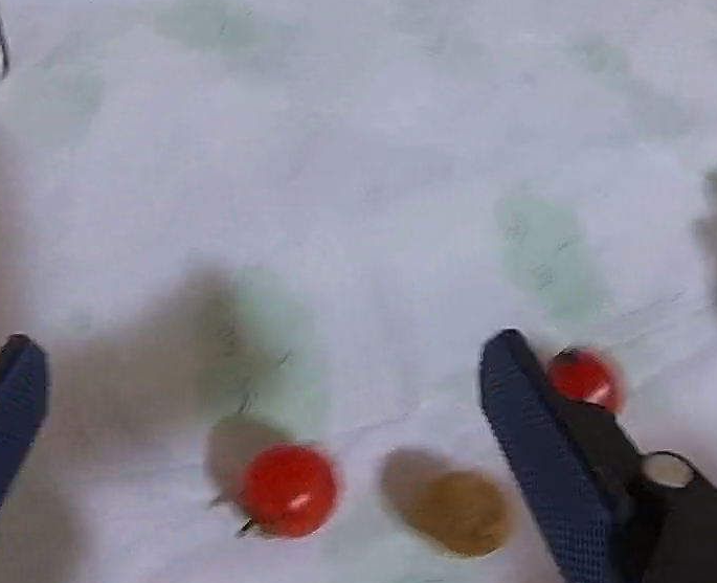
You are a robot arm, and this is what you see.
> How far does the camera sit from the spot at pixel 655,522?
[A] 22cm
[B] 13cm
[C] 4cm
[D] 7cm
D
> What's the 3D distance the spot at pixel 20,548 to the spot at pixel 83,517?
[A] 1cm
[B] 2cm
B
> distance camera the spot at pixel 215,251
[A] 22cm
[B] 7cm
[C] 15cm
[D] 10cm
A
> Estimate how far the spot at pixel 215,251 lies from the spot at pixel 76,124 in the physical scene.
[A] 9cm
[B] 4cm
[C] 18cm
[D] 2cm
A
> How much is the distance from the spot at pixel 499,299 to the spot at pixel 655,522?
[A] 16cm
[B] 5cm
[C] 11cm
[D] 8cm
A
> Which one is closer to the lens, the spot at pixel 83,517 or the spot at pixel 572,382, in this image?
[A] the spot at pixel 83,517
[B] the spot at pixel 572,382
A
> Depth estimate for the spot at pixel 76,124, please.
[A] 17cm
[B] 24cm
B
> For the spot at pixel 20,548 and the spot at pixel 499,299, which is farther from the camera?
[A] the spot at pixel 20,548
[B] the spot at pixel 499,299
B
